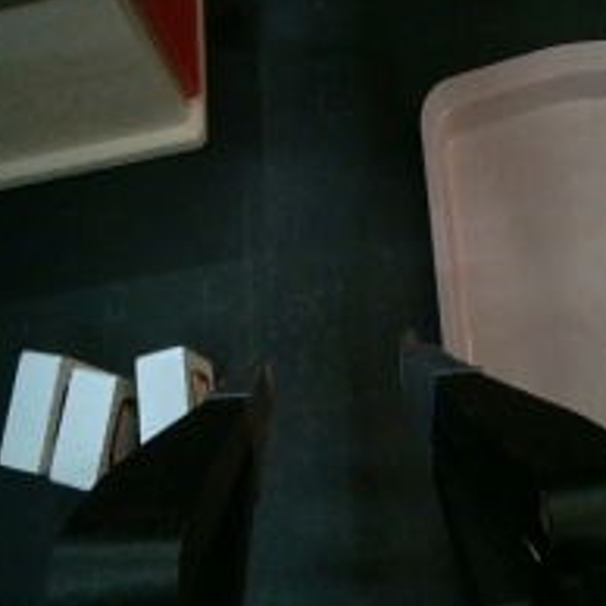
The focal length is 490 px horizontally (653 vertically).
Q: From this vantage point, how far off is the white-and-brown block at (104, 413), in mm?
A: 193
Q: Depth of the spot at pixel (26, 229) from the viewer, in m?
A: 0.246
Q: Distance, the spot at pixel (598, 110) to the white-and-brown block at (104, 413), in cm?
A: 23.0
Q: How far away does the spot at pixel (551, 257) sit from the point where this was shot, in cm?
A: 20.3
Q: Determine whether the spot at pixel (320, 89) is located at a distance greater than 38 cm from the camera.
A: No
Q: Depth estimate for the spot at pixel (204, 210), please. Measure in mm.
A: 232
